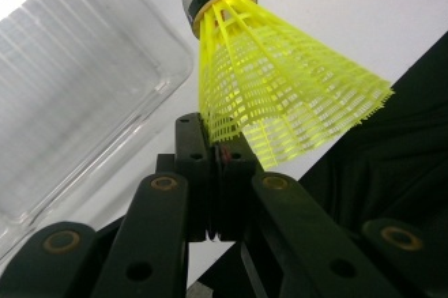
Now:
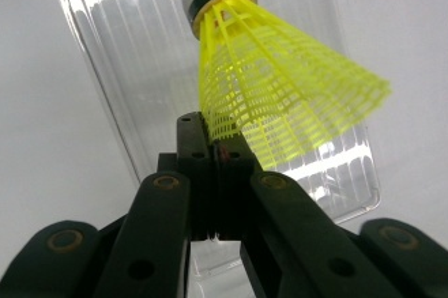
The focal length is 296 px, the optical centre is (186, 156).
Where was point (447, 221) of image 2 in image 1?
hidden
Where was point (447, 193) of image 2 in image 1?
hidden
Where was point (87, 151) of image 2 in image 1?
out of view
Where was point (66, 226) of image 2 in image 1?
on the gripper
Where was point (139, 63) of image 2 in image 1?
out of view
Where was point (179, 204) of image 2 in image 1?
on the gripper
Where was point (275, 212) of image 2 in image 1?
on the gripper
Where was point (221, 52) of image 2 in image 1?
moved
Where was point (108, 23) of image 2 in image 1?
out of view
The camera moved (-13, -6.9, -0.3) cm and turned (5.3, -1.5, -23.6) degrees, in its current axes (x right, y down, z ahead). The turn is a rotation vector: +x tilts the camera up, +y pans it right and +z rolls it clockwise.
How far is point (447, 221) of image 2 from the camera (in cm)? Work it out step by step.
In image 1: hidden, so can't triangulate
Depth by eye ≈ 22.9 cm
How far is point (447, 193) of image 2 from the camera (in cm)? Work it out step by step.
In image 1: hidden, so can't triangulate
Depth by eye ≈ 22.5 cm
